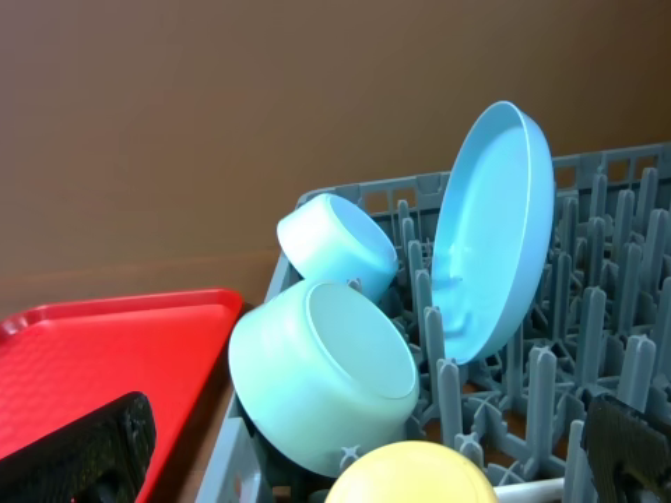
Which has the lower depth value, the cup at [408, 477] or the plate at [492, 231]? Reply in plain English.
Closer: the cup
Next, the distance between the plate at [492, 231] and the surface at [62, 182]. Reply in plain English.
They're about 580 millimetres apart.
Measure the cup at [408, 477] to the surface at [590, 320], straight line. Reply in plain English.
It comes to 199 millimetres.
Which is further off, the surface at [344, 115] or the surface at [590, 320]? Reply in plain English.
I think the surface at [344, 115].
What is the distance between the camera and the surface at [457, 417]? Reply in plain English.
It's about 258 millimetres away.
